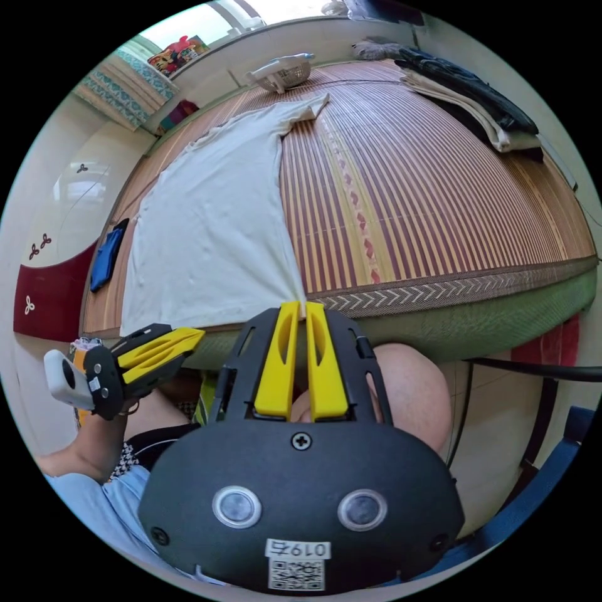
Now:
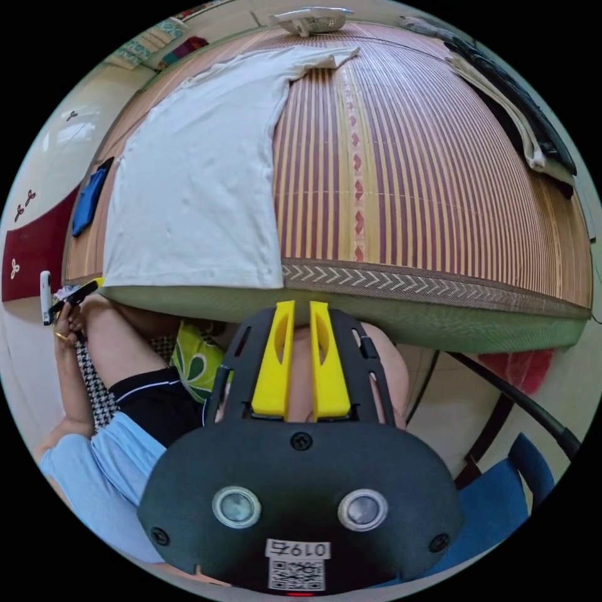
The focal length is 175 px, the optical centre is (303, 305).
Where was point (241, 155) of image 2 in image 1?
[251, 209]
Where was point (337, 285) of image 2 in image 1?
[361, 309]
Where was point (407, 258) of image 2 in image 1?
[419, 269]
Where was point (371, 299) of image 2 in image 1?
[396, 316]
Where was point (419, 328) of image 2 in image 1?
[449, 336]
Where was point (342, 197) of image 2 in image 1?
[349, 230]
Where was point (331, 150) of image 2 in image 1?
[329, 192]
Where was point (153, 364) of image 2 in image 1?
[175, 419]
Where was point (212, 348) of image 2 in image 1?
hidden
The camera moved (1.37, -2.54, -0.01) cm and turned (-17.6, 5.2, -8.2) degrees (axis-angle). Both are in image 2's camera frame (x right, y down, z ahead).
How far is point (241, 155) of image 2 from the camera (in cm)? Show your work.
Match in image 1: (251, 209)
Lens distortion: too large to triangulate
Estimated depth ≈ 20.3 cm
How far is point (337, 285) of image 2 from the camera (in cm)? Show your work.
Match in image 1: (361, 309)
Lens distortion: small
Corrected for the turn = (361, 309) rotated by (17.6, -5.2, 8.2) degrees = (348, 262)
Disparity in y = 262 - 285 = -23 px
Pixels from centre = 262 - 305 = -43 px
Depth = (focal length × move down - pixels from centre × move ahead) / disparity = (175 × (-2.54) - (-43) × (-0.01)) / (-23) = (-444.5 - 0.43) / (-23) = -444.93 / (-23) = 19.3 cm
